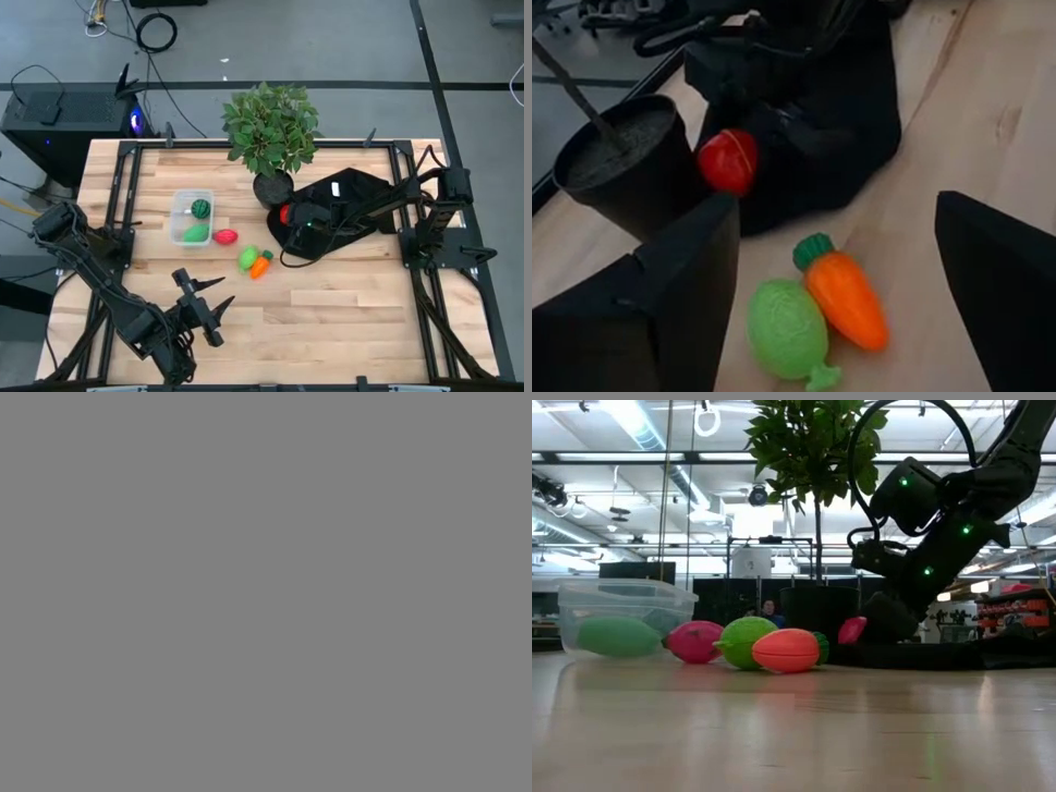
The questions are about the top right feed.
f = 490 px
More than 2.3 cm wide: is that true of the carrot at [838, 297]? Yes or no?
Yes.

How long is the carrot at [838, 297] from one end to the other? Round it.
9 cm.

Depth to the carrot at [838, 297], please. Round it.
31 cm.

